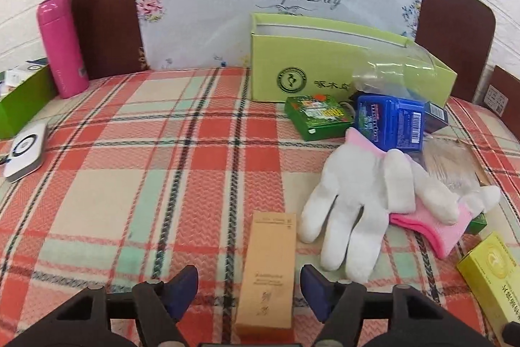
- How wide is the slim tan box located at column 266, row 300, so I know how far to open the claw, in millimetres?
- 29 millimetres.
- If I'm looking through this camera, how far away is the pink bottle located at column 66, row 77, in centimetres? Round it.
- 35 centimetres.
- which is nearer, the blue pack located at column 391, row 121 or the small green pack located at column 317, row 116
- The blue pack.
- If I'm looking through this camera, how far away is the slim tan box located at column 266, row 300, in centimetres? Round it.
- 14 centimetres.
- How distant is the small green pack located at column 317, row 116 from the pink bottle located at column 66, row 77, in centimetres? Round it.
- 42 centimetres.
